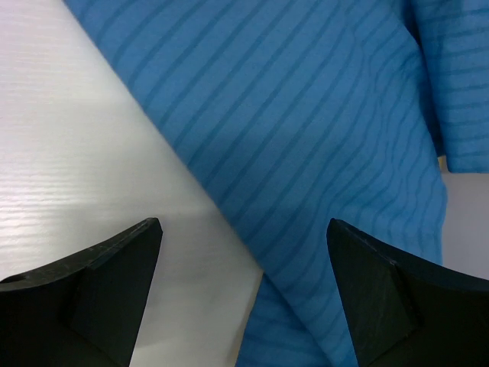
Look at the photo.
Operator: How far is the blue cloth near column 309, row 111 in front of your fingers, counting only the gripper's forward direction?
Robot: 6.0 centimeters
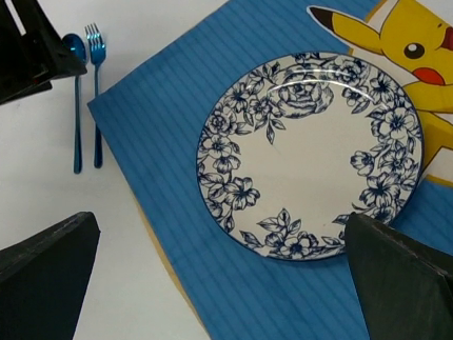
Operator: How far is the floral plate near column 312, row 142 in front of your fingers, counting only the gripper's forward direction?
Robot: 20.3 centimeters
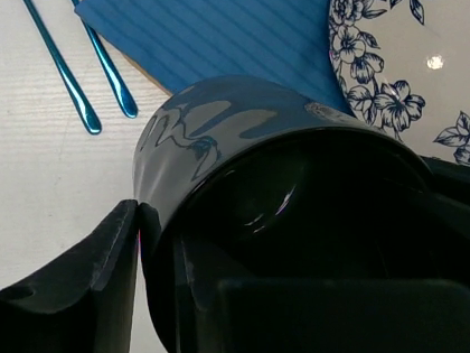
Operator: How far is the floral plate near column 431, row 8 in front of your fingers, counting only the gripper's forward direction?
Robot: 19.8 centimeters
